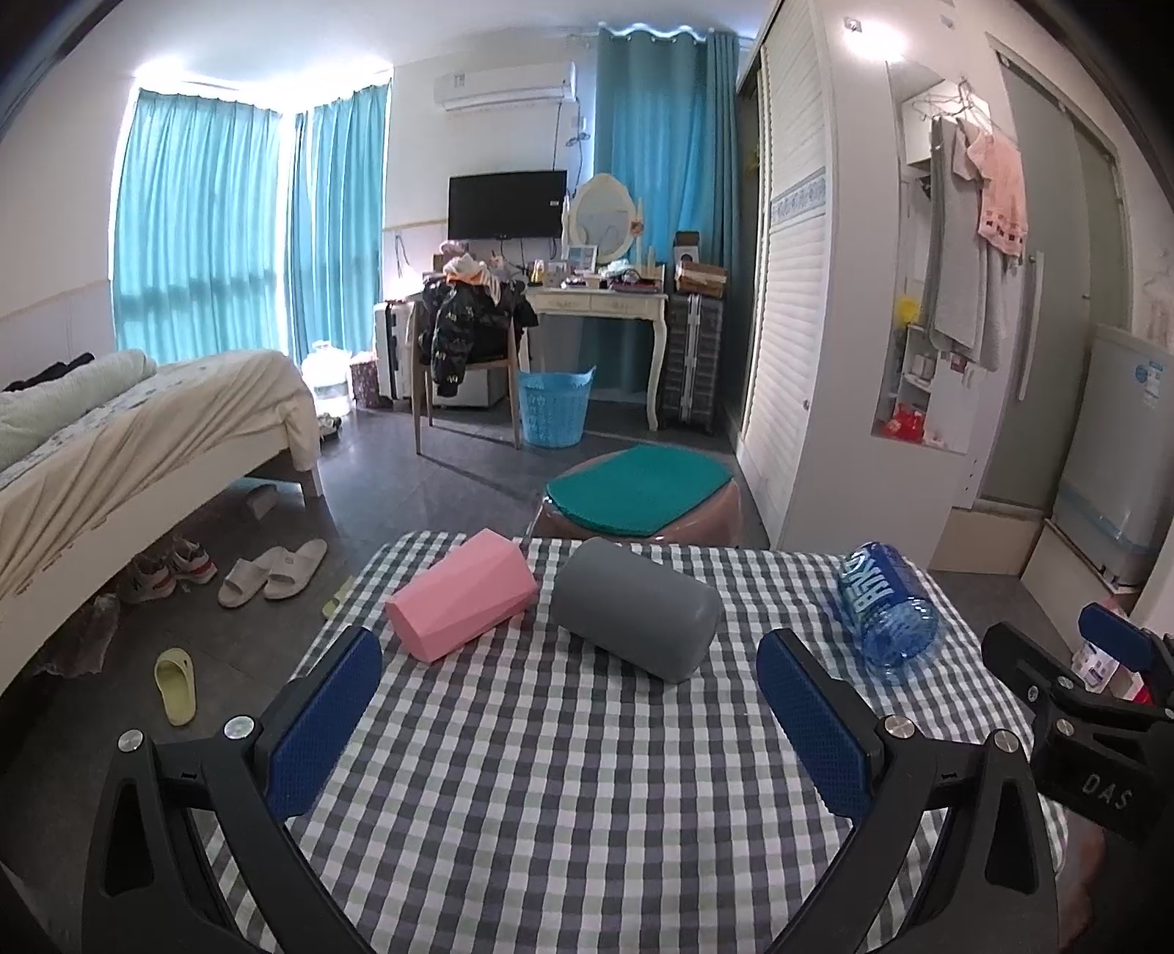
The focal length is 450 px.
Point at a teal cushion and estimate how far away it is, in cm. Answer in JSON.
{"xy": [650, 485], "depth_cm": 65.9}
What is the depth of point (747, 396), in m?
1.934
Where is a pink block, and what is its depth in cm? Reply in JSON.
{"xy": [483, 581], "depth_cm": 30.4}
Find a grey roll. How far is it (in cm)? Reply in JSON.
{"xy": [642, 610], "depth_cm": 27.7}
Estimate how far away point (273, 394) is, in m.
1.248
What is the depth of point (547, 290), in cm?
211.4
